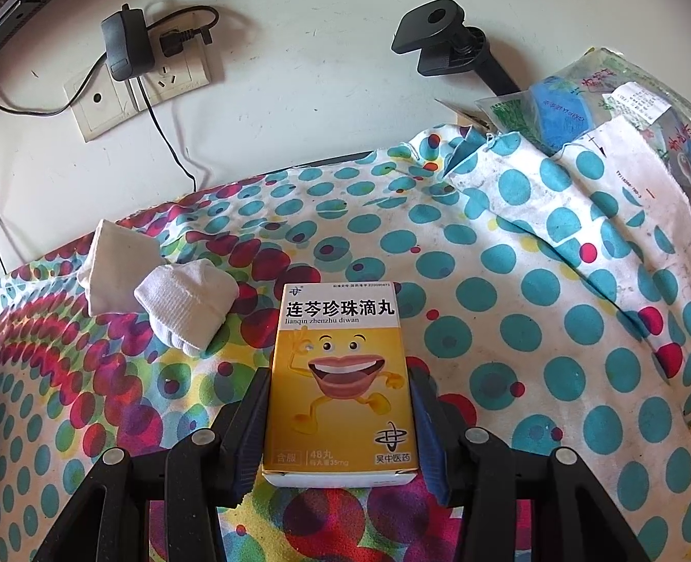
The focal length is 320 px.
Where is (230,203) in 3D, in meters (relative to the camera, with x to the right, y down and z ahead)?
(-0.113, -0.077, 0.291)

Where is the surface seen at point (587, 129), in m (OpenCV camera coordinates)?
(0.199, -0.128, 0.182)

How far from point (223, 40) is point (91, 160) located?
21.1 centimetres

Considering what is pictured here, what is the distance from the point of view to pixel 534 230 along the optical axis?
17.7 centimetres

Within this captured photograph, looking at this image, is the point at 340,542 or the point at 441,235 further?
the point at 441,235

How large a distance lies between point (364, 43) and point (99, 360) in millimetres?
365

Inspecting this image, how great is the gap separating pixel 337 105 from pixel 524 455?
335 millimetres

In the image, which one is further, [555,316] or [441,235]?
[441,235]

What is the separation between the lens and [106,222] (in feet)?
0.545

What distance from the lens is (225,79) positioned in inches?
10.17

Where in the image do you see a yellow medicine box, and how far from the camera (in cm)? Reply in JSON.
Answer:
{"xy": [341, 373], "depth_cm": 10.8}

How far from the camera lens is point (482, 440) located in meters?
0.069

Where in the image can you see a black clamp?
(443, 44)

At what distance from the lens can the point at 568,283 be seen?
0.153m

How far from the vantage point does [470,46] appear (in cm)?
21.0

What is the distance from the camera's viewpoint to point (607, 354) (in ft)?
0.397

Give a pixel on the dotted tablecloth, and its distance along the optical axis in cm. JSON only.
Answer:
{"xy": [521, 306], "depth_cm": 15.7}

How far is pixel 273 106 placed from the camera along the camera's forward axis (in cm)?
28.9

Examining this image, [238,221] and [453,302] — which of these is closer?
[453,302]

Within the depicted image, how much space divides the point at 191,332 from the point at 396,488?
0.121 m
